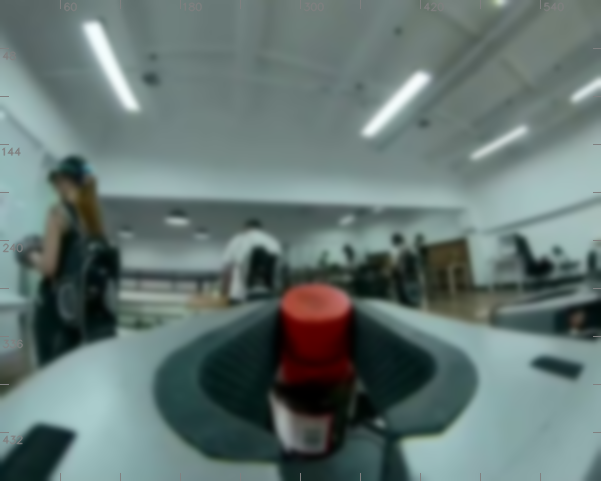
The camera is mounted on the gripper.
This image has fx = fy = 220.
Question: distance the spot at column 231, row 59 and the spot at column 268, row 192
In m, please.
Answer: 2.04 m.

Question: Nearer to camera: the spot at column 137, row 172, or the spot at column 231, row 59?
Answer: The spot at column 231, row 59.

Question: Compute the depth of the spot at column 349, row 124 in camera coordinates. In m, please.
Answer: 3.61 m.

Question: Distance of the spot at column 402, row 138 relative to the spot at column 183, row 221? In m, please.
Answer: 4.98 m.

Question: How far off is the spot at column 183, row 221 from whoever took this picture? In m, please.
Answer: 4.42 m.

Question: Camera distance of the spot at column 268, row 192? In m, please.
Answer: 3.41 m.

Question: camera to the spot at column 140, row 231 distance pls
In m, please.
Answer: 5.29 m.

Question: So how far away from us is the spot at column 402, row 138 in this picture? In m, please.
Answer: 3.86 m.

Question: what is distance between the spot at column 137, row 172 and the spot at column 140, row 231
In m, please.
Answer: 3.16 m.

